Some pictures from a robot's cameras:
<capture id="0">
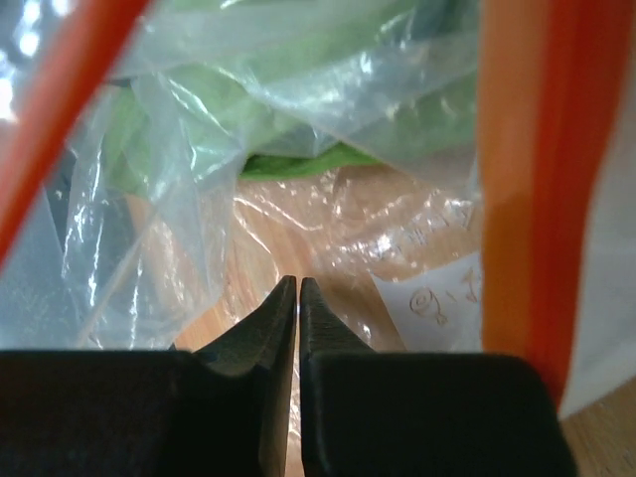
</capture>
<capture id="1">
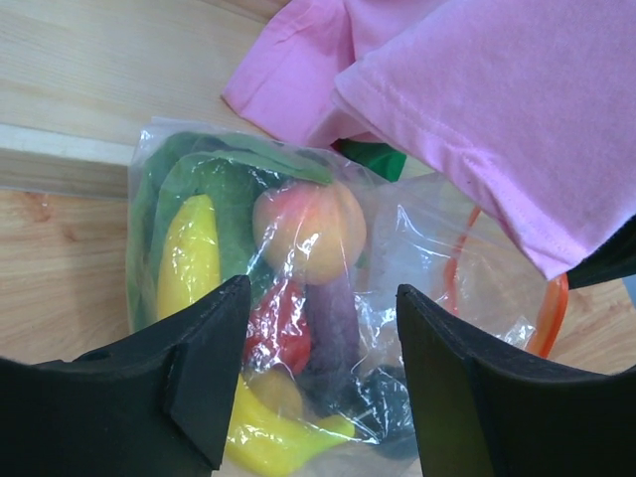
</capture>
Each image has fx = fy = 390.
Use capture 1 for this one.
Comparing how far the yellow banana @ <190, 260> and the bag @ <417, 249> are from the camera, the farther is the bag.
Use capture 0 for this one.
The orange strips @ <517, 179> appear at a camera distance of 10.5 centimetres.
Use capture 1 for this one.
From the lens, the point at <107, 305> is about 25.0 centimetres away.
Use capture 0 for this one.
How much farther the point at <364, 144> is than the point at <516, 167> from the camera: 2.6 centimetres.
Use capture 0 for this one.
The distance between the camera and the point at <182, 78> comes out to 18.1 centimetres.
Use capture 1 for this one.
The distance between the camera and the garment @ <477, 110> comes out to 16.6 centimetres.
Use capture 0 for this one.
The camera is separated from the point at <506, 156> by 10.6 centimetres.
